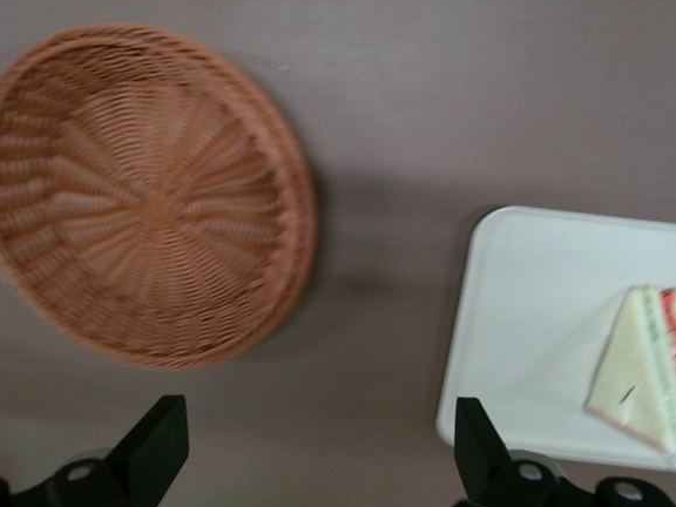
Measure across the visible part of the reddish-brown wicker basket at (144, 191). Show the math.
True size ~ 28.8 cm
Edge pixels: (149, 27), (149, 365)
Size in pixels = 365 - 27 = 338 px
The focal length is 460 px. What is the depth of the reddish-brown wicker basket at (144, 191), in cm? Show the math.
Distance = focal length * true size / size in pixels = 460 * 28.8 / 338 = 39.2 cm
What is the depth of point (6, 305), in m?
0.475
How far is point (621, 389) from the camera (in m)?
0.444
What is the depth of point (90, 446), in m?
0.530
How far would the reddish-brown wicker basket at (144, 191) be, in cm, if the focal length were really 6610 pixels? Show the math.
Distance = focal length * true size / size in pixels = 6610 * 28.8 / 338 = 563.2 cm
